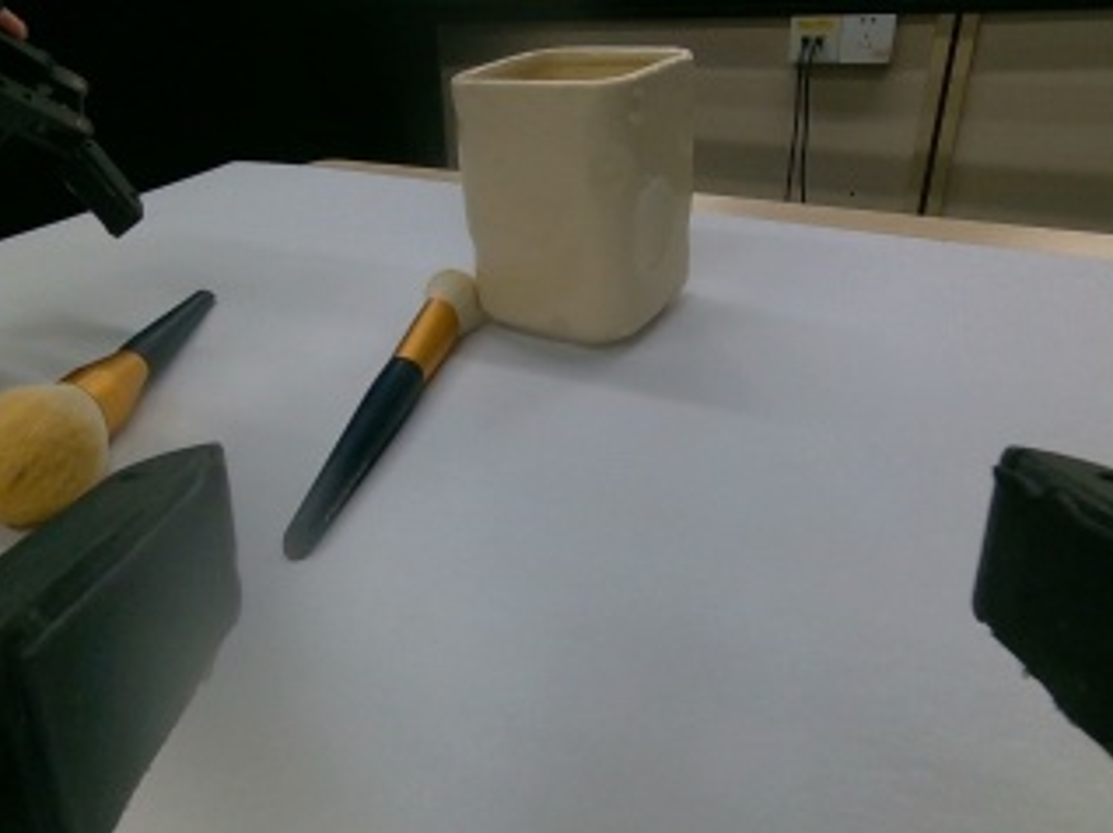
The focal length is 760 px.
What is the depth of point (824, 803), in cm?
15.6
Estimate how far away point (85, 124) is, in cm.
34.6
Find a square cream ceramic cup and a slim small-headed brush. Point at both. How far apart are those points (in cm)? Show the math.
Square cream ceramic cup: at (575, 194), depth ~ 28.9 cm
Slim small-headed brush: at (376, 411), depth ~ 27.8 cm
Gap across the image ~ 11.0 cm
Depth gap = 28.9 - 27.8 = 1.1 cm
Straight-line distance = sqrt(gap across the image**2 + depth gap**2) = sqrt(11.0**2 + 1.1**2) = 11.1 cm
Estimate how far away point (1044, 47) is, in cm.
121.1
